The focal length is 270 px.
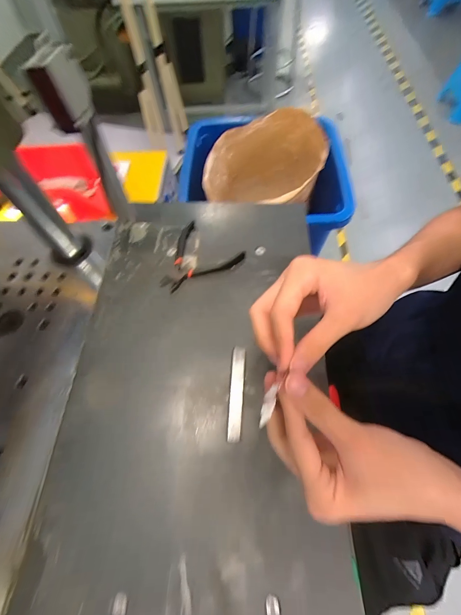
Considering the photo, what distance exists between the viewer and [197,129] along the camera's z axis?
0.892 m

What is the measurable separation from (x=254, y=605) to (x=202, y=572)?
50 millimetres

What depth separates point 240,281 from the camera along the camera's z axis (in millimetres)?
378

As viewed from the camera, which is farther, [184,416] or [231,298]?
[231,298]

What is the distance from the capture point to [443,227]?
1.063ft

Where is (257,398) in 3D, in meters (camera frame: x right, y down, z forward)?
(0.030, 0.102, 0.305)

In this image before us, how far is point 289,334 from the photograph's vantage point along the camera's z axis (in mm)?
209

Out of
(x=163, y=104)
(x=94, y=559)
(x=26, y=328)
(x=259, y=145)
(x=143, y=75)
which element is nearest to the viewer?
(x=94, y=559)

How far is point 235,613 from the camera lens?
0.750 ft

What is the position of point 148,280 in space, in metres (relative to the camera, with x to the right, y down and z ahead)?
(-0.114, -0.037, 0.376)

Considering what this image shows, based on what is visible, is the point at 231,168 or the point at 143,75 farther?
the point at 143,75

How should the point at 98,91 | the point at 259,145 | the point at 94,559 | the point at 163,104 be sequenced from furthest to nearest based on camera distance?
the point at 98,91 → the point at 163,104 → the point at 259,145 → the point at 94,559

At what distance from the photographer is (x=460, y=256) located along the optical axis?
0.312 m

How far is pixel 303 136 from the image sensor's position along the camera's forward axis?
86.2cm

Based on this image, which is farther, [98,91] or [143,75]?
[98,91]

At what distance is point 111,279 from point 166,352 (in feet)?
0.443

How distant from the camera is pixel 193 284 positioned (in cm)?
37.2

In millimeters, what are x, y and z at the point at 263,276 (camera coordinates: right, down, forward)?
(46, -44, 382)

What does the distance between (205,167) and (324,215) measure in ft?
1.209

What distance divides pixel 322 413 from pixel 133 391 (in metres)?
0.220

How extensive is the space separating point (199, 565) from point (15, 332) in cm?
33.8

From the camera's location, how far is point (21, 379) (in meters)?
0.317

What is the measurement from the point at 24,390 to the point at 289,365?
308mm
